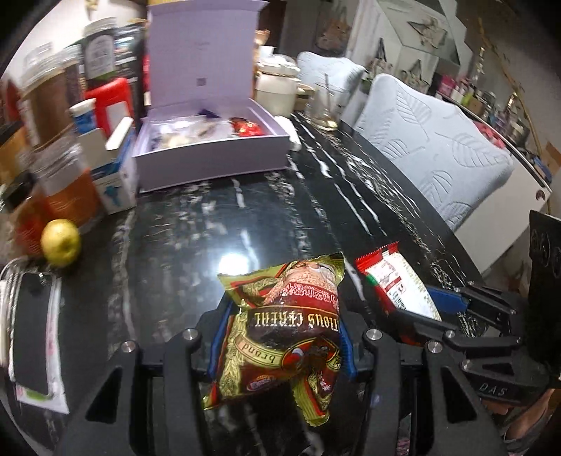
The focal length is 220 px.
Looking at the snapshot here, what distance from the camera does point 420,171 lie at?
0.410m

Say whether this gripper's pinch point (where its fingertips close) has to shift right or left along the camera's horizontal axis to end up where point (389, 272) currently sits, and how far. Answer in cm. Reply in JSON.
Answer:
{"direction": "right", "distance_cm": 8.7}

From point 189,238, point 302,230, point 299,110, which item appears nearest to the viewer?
point 189,238

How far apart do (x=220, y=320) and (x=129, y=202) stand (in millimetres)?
228

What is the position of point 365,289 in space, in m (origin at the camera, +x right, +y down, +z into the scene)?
(0.090, 0.054, 0.207)

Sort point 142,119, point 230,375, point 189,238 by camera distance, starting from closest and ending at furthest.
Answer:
point 230,375 → point 189,238 → point 142,119

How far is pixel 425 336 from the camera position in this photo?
0.105 metres

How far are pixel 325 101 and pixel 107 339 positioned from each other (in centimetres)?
55.7

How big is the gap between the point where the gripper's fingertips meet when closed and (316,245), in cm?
11.5

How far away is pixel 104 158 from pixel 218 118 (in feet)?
0.961

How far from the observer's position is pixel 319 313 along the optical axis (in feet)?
0.272

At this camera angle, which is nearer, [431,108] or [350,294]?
[350,294]

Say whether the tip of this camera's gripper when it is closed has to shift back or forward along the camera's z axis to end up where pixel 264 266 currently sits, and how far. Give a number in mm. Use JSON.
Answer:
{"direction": "forward", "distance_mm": 79}

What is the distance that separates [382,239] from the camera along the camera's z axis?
0.259 meters

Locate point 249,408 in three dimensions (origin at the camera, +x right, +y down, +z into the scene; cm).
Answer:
(-2.3, 13.0, 12.4)

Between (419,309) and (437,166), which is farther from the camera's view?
(437,166)

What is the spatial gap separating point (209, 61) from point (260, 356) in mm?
481

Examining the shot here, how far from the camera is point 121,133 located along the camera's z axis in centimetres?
19.2

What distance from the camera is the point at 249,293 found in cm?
9.4

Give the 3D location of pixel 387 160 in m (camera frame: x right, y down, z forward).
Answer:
(0.247, -0.176, 0.427)

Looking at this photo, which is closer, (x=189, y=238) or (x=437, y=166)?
(x=189, y=238)

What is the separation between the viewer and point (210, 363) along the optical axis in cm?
6.4

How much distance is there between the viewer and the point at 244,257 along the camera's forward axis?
212 millimetres

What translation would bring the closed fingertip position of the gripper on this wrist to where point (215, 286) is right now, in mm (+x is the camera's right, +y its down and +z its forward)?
(-58, 10, 57)

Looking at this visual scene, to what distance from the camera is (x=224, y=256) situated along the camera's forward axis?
209mm

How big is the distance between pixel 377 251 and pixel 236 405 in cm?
16.6

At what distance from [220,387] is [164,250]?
17.2 centimetres
